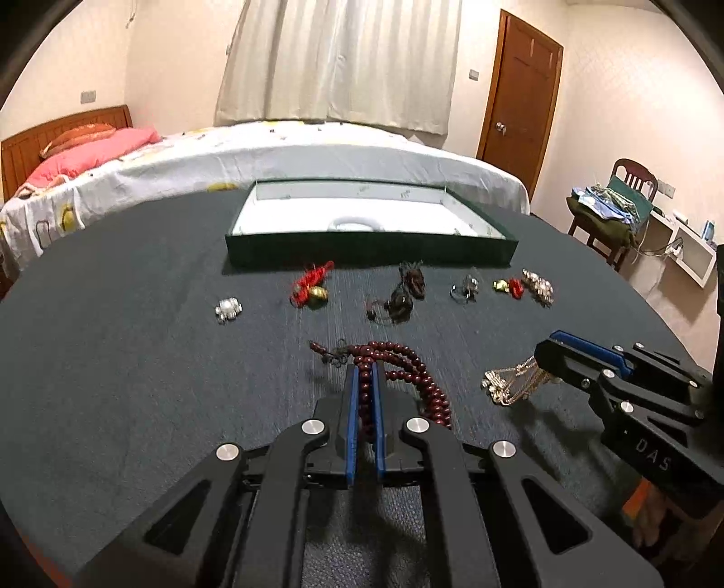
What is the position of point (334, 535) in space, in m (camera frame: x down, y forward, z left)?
(0.106, 0.092, 0.014)

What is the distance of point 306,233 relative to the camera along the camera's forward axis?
0.24m

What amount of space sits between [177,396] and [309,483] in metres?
0.12

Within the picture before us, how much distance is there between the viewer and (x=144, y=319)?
0.18 meters

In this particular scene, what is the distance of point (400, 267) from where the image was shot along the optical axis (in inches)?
10.68

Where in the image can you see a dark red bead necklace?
(410, 369)

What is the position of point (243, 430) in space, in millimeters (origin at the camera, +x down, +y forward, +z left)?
(69, 128, 66)

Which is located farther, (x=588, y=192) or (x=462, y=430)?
(x=588, y=192)

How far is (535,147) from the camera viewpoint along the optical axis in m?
1.95

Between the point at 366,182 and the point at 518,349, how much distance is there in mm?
348

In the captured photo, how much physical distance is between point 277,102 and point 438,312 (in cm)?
192.2

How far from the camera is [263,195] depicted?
1.297ft

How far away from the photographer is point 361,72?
1395 mm

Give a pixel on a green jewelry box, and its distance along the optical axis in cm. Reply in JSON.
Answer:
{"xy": [371, 251], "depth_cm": 26.9}

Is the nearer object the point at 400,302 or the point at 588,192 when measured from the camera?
the point at 400,302

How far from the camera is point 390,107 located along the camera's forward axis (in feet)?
5.23

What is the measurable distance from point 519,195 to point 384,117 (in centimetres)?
139.4

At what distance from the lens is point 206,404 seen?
0.444 feet

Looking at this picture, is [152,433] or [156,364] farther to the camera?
[156,364]
